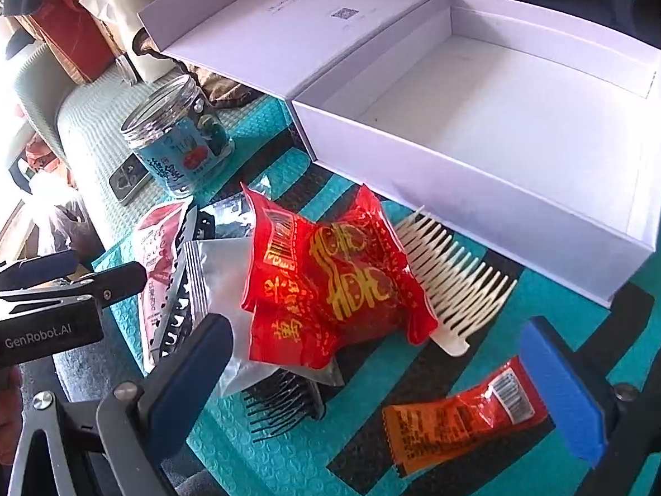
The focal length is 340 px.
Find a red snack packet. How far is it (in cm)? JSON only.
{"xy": [326, 287], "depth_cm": 15.7}
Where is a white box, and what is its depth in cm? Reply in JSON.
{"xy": [518, 121], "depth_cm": 24.2}
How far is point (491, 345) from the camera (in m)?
0.162
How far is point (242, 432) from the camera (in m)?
0.149
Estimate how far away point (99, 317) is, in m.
0.104
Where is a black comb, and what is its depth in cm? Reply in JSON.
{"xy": [285, 398], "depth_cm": 15.8}
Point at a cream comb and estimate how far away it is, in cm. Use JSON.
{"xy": [465, 292], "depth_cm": 17.9}
